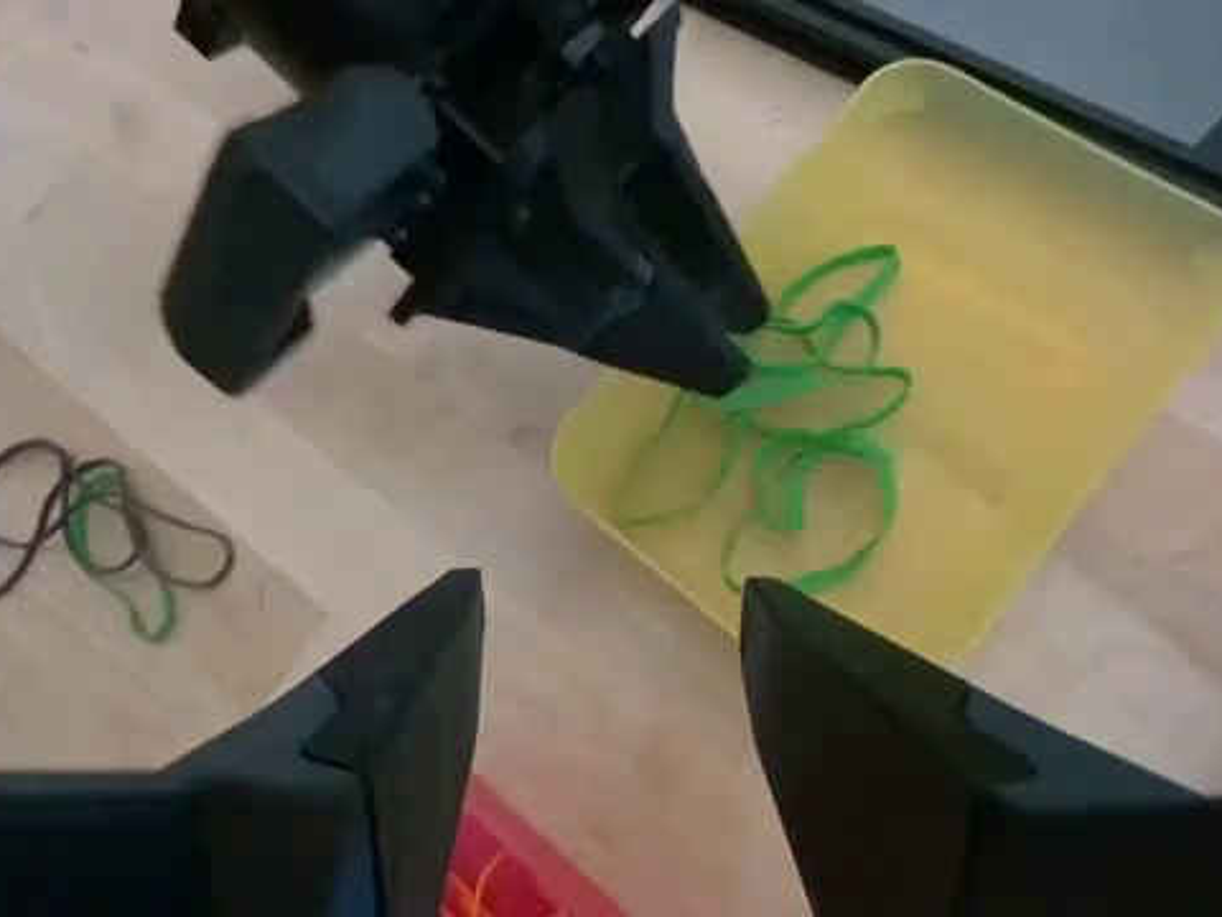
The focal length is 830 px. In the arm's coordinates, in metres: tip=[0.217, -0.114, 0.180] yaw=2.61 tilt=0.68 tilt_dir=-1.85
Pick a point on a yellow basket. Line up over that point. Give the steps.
Yellow basket: pixel (1149, 281)
Where the gripper would land: (681, 674)
Gap right in the image: about 0.160 m
Gap up in the image: about 0.122 m
Image right, in the arm's axes = (cos(yaw), sin(yaw)) = (cos(2.61), sin(2.61)) = (-0.862, 0.507)
Image up, in the arm's axes = (-sin(yaw), cos(yaw)) = (-0.507, -0.862)
Move = gap right * image right + gap up * image up = 0.160 * (-0.862, 0.507) + 0.122 * (-0.507, -0.862) = (-0.200, -0.024) m
Goal = tip + move = (0.217, -0.114) + (-0.200, -0.024) = (0.017, -0.138) m
Distance to move = sqrt((-0.200)^2 + (-0.024)^2) = 0.201 m
Lined up already (within 0.02 m)? 0.201 >= 0.02, so no
